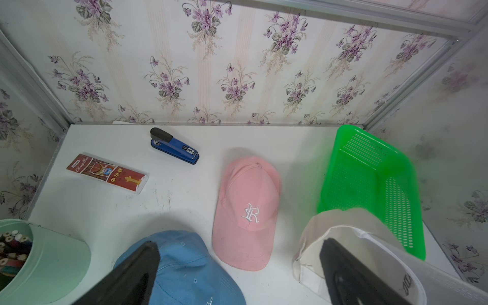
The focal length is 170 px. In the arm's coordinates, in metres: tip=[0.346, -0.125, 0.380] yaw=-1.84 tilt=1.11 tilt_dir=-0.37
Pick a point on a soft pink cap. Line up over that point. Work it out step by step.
Soft pink cap: at (246, 206)
Going straight down, the gripper lands at: (211, 273)
Error right in the image ≈ 0.069 m
Error up in the image ≈ 0.124 m
Image right, in the arm's axes = (cos(yaw), sin(yaw)) = (cos(-1.84), sin(-1.84)) = (-0.266, -0.964)
Image up, in the arm's axes = (-sin(yaw), cos(yaw)) = (0.964, -0.266)
Move = error right × image right + error up × image up = 0.069 × (-0.266, -0.964) + 0.124 × (0.964, -0.266) = (0.101, -0.100) m
New position = tip + move = (0.346, -0.125) + (0.101, -0.100) = (0.447, -0.225) m
Distance to move = √(0.101² + (-0.100)²) = 0.142 m
Lined up to begin with (within 0.02 m)? 0.142 ≥ 0.02, so no
